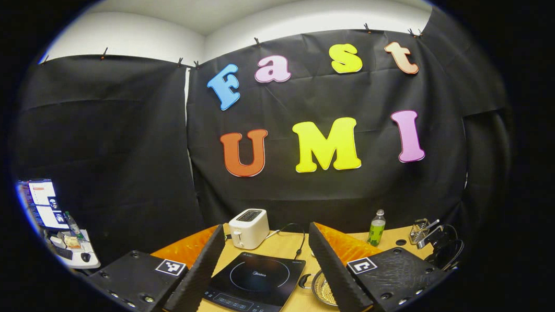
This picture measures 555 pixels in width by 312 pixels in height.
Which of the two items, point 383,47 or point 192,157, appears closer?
point 383,47

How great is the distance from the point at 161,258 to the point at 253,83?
42.95 inches

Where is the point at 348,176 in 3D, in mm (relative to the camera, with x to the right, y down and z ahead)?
(374, 121, 815)

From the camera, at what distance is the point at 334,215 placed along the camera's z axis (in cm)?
83.6

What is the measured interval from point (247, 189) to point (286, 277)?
65.6 centimetres

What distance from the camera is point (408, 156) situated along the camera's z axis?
676 mm

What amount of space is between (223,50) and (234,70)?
111.2 centimetres

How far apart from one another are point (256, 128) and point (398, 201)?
95.8 cm

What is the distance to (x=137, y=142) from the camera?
0.773 metres

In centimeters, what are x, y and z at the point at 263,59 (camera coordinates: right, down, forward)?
(-8.7, -72.6, 94.0)

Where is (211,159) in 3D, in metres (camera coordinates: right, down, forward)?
(-0.444, 0.025, 1.063)

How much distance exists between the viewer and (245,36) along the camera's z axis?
5.059 feet

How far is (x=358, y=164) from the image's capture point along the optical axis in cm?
80.0

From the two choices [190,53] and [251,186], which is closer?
[251,186]

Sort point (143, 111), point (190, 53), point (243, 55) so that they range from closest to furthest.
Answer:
point (143, 111) → point (243, 55) → point (190, 53)

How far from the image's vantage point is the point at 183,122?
43.31 inches

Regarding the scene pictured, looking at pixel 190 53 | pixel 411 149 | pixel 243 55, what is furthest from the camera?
pixel 190 53

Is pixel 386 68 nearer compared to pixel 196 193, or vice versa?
pixel 386 68

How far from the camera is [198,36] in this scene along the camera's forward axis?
171.4cm

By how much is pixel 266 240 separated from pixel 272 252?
0.372 ft

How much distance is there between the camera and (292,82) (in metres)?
0.894

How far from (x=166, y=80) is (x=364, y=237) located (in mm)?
1742

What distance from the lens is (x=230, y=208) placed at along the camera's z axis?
3.337 ft
